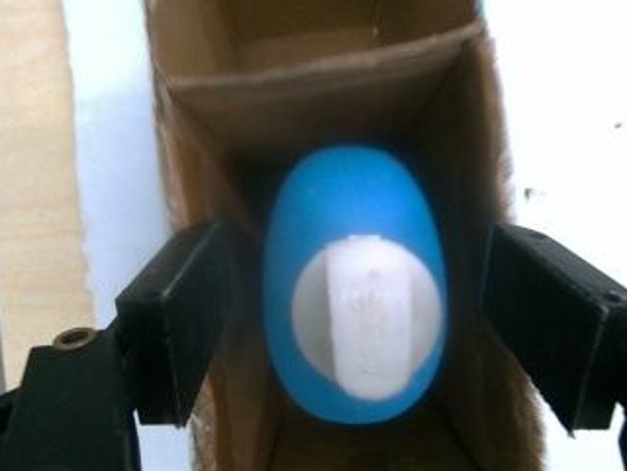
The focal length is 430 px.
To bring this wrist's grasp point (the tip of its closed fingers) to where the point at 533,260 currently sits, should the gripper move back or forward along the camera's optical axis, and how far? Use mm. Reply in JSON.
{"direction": "back", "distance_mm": 31}

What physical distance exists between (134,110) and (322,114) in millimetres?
194

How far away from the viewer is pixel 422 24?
18.8cm

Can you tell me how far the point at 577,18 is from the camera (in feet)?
0.939

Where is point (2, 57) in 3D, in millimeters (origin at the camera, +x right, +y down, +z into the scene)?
(-236, -135, 323)

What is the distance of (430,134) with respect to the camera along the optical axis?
16.9cm

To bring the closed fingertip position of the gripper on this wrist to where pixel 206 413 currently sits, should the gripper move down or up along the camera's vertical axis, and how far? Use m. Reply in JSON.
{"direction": "down", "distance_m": 0.038}

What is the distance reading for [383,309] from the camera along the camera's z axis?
0.404ft

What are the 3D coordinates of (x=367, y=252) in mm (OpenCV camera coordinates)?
(16, 5, 126)

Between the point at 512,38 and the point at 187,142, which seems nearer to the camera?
the point at 187,142

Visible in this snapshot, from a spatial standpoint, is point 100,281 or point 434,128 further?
point 100,281

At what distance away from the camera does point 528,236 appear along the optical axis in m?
0.089

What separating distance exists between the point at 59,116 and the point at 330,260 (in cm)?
28.8

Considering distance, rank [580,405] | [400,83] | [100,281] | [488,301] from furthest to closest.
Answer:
[100,281] → [400,83] → [488,301] → [580,405]

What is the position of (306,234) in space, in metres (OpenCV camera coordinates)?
(-0.002, 0.000, 0.135)

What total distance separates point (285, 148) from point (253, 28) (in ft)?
0.398

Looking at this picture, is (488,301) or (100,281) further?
(100,281)

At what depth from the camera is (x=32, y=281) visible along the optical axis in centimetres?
31.3

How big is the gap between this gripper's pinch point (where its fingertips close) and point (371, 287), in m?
0.014

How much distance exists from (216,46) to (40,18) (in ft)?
0.671

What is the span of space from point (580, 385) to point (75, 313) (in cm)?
32.5

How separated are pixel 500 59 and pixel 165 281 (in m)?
0.291

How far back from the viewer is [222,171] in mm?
177

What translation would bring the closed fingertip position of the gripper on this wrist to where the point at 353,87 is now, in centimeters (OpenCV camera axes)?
(0.3, -5.7, 2.7)

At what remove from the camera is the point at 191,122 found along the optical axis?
0.462 feet

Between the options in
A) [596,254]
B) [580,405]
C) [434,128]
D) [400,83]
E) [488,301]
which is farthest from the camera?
[596,254]

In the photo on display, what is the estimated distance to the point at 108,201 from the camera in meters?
0.298
